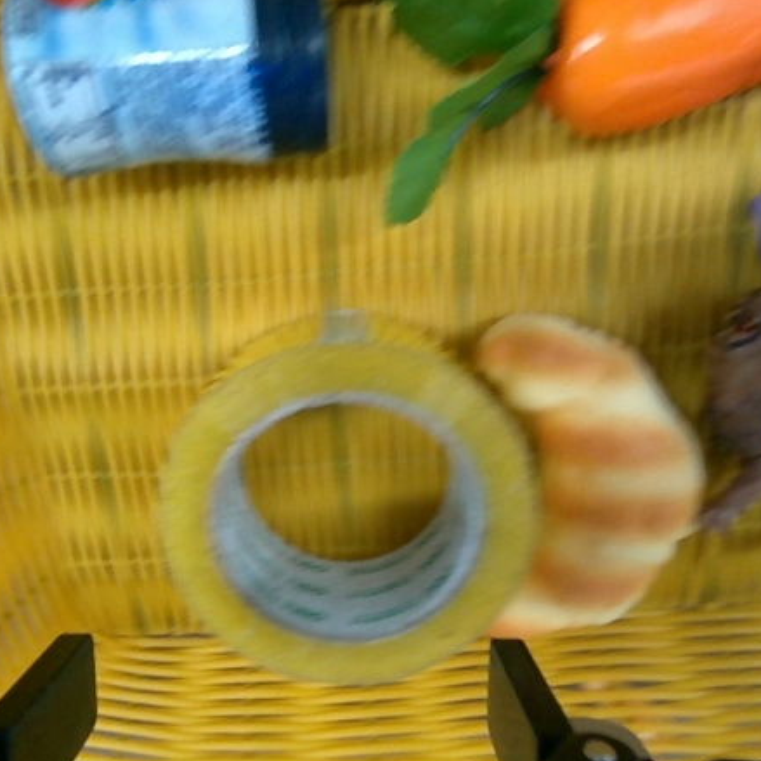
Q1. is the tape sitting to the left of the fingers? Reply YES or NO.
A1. NO

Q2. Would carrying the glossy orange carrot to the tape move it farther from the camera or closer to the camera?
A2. farther

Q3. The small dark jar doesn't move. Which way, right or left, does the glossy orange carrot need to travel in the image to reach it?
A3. left

